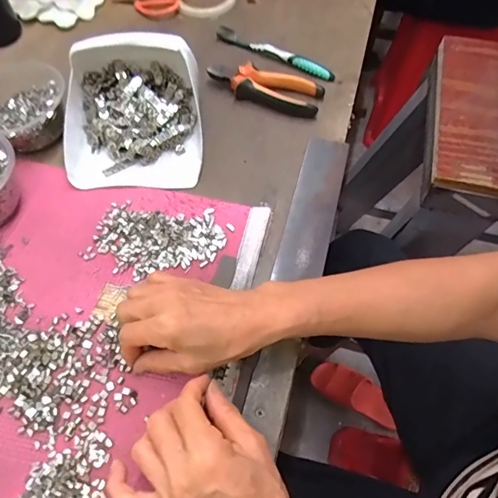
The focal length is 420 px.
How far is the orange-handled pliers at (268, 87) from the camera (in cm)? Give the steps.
Edges: (207, 72), (316, 106)
Real span parallel to the image plane ≈ 15.0 cm
Apparent span = √((316 - 207)² + (106 - 72)²) = 114 px
Distance from the camera = focal length × real span / apparent span = 420 × 15.0 / 114 = 55.3 cm
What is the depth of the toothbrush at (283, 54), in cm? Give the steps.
Edges: (216, 31), (335, 77)
Real span parallel to the image plane ≈ 17.7 cm
Apparent span = √((335 - 216)² + (77 - 31)²) = 128 px
Distance from the camera = focal length × real span / apparent span = 420 × 17.7 / 128 = 58.1 cm
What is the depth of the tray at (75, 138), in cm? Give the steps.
Edges: (133, 32), (133, 186)
Real span parallel to the image plane ≈ 17.7 cm
Apparent span = 186 - 32 = 154 px
Distance from the camera = focal length × real span / apparent span = 420 × 17.7 / 154 = 48.3 cm
